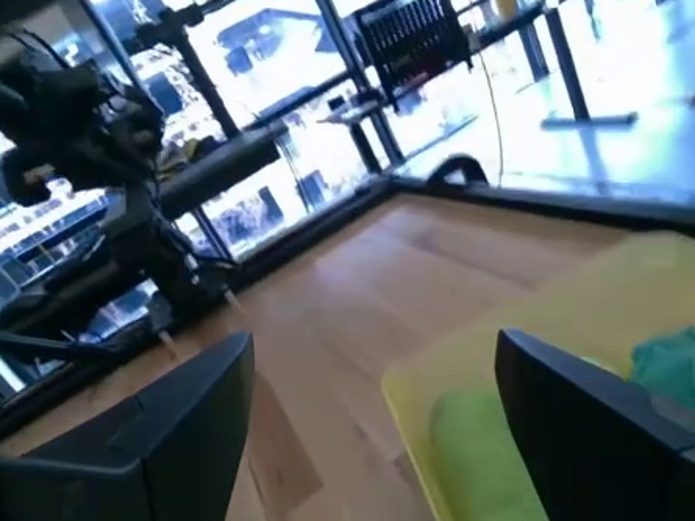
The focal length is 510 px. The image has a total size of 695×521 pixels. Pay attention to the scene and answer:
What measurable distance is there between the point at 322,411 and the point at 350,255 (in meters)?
0.293

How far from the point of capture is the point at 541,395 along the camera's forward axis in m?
0.087

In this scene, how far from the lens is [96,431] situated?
6.1cm

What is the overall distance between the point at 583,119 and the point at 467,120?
0.714 meters

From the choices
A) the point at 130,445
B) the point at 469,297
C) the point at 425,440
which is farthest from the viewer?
the point at 469,297

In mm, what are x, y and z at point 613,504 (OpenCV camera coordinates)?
(36, 33, 70)

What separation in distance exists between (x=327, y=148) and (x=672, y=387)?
326.6cm

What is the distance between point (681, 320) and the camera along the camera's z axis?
0.287 m

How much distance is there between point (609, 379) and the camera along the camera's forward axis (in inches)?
3.21

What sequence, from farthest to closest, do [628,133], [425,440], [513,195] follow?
[628,133] → [513,195] → [425,440]

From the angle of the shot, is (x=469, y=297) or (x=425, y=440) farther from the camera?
(x=469, y=297)

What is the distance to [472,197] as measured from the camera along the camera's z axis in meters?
0.613

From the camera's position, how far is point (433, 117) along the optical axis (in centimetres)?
340.9

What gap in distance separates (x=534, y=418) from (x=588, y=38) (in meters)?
4.367

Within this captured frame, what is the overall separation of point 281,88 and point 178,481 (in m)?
3.530

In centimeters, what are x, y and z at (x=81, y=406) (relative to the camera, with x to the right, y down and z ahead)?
(-34.3, 18.9, 63.4)

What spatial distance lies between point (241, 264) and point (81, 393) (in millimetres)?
283

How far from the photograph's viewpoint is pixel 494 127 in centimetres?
353.0

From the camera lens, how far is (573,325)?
308 mm

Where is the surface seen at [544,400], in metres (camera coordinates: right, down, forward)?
(0.033, 0.024, 0.086)

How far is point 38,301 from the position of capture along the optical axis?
1.076 meters

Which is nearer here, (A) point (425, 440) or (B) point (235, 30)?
(A) point (425, 440)
